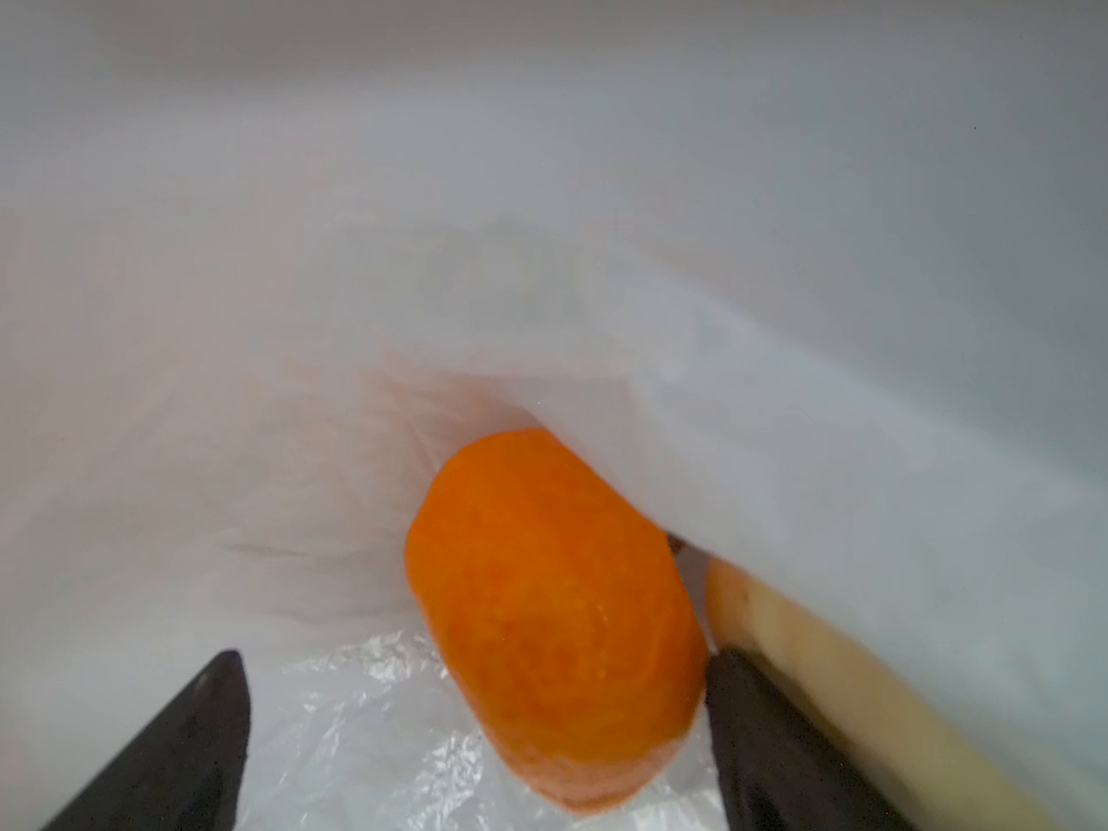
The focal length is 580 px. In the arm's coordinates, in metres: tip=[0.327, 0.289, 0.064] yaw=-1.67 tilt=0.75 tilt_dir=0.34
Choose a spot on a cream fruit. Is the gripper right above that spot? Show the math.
Cream fruit: pixel (825, 673)
Going straight down, the gripper lands at: (483, 686)
Offset right in the image: about 0.049 m
Offset up in the image: about 0.008 m
Image right, in the arm's axes = (cos(yaw), sin(yaw)) = (cos(-1.67), sin(-1.67)) = (-0.099, -0.995)
Image up, in the arm's axes = (-sin(yaw), cos(yaw)) = (0.995, -0.099)
Move = offset right * image right + offset up * image up = 0.049 * (-0.099, -0.995) + 0.008 * (0.995, -0.099) = (0.003, -0.050) m
Goal = tip + move = (0.327, 0.289) + (0.003, -0.050) = (0.330, 0.239) m
Distance to move = sqrt(0.003^2 + (-0.050)^2) = 0.050 m
Lined up (within 0.02 m)? 0.050 >= 0.02, so no
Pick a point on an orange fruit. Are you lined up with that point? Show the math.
Orange fruit: pixel (550, 608)
Going straight down, the gripper lands at: (483, 686)
Offset right in the image: about 0.012 m
Offset up in the image: about 0.012 m
Image right, in the arm's axes = (cos(yaw), sin(yaw)) = (cos(-1.67), sin(-1.67)) = (-0.099, -0.995)
Image up, in the arm's axes = (-sin(yaw), cos(yaw)) = (0.995, -0.099)
Move = offset right * image right + offset up * image up = 0.012 * (-0.099, -0.995) + 0.012 * (0.995, -0.099) = (0.011, -0.013) m
Goal = tip + move = (0.327, 0.289) + (0.011, -0.013) = (0.338, 0.276) m
Distance to move = sqrt(0.011^2 + (-0.013)^2) = 0.017 m
Lined up (within 0.02 m)? 0.017 < 0.02, so yes
